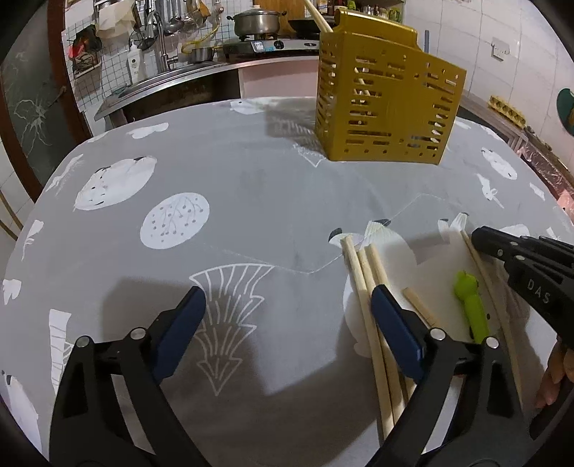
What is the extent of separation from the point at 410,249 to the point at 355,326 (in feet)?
0.24

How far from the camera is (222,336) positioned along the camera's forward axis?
107 millimetres

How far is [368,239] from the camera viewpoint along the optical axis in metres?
0.15

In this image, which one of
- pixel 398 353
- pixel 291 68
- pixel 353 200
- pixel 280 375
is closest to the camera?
pixel 398 353

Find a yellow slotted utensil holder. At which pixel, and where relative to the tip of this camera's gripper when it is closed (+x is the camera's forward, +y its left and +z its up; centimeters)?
(387,100), offset (3.6, -9.5, 15.4)

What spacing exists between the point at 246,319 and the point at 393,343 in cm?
7.7

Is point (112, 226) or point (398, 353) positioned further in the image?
point (112, 226)

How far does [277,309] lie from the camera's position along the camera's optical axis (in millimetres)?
119

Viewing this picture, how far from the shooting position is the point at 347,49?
13.0 cm

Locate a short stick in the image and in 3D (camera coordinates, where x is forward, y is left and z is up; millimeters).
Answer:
[419, 305], at (116, -84, -49)

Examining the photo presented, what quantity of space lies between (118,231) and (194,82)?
899 mm

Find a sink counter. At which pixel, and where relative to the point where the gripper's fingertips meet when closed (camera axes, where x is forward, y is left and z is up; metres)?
[161, 83], offset (0.471, 0.471, 0.583)

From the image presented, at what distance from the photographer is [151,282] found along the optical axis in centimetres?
12.5

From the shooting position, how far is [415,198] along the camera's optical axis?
0.593 ft

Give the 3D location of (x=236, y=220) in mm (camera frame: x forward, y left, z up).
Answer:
(161, 37, 7)

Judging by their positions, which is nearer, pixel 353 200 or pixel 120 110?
pixel 353 200

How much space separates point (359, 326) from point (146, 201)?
0.646 feet

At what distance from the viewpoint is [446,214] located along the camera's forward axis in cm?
16.8

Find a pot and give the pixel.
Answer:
(257, 21)

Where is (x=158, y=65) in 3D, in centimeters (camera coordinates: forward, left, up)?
(85.8, 74.7, 95.0)

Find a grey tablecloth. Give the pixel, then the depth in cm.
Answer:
[250,172], 19.7 cm

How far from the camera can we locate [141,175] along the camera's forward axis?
0.20 metres
